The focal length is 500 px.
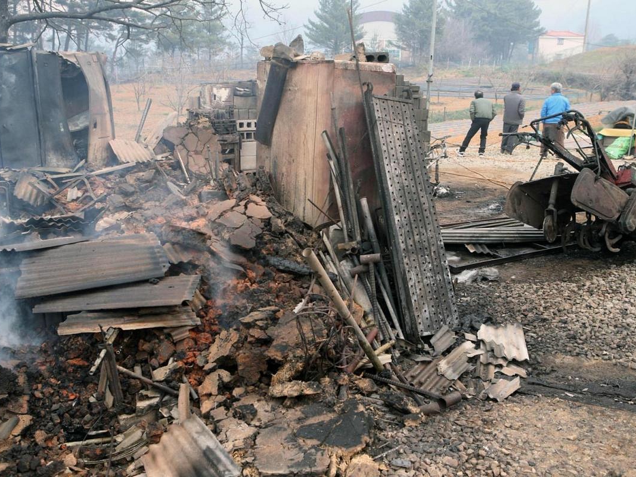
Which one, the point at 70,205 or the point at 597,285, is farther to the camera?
the point at 70,205

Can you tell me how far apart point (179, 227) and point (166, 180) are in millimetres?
4248

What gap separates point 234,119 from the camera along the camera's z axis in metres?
10.5

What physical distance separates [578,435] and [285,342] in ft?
7.45

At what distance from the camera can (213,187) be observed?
23.9 feet

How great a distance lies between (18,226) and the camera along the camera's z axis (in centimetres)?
648

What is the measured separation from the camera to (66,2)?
1135 inches

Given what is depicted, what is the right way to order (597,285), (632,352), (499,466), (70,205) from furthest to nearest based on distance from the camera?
(70,205)
(597,285)
(632,352)
(499,466)

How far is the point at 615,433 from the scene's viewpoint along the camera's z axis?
3655 mm

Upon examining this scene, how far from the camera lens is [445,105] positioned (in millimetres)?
31801

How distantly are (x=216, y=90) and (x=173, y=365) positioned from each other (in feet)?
37.8

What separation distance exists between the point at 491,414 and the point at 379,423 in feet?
3.21

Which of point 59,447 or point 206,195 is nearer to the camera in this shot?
point 59,447

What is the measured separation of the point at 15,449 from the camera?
128 inches

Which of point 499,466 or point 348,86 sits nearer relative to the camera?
point 499,466

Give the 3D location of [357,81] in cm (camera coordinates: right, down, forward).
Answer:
(46, -181, 579)

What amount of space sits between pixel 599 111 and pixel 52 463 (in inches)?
1150

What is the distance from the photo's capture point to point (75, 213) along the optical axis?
317 inches

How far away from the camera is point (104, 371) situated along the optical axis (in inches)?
149

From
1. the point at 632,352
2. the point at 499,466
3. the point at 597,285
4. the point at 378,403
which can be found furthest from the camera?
the point at 597,285

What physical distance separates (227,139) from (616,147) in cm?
1286

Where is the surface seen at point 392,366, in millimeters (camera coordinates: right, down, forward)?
(676, 1161, 4571)

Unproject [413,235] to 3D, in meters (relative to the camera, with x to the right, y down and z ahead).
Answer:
(1.04, -0.03, 5.51)
